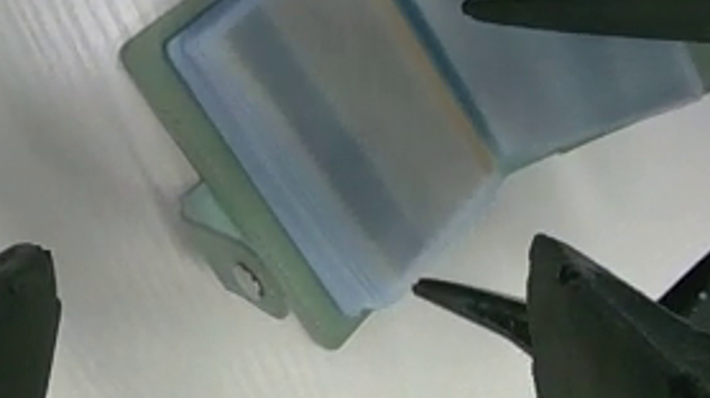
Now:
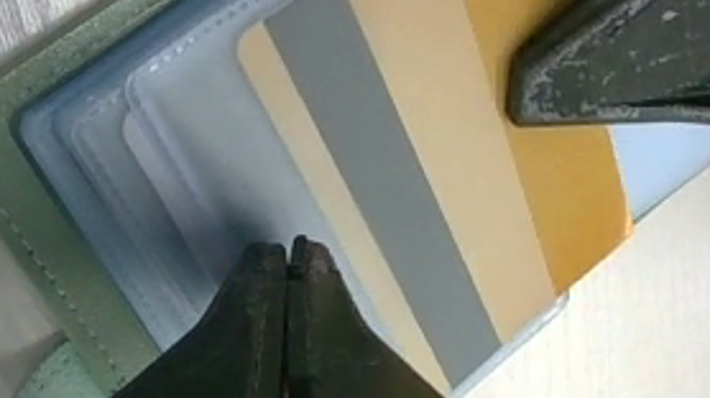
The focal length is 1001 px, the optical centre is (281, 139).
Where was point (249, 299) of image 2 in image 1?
on the gripper
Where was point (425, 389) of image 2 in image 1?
on the gripper
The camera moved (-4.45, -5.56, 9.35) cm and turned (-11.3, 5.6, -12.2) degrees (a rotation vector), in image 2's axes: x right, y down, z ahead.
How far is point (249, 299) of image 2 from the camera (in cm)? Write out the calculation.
Same point in image 1: it moves with the camera, so can't triangulate
Depth by eye ≈ 11.6 cm
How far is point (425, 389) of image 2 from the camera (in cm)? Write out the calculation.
Same point in image 1: it moves with the camera, so can't triangulate
Depth by eye ≈ 9.0 cm
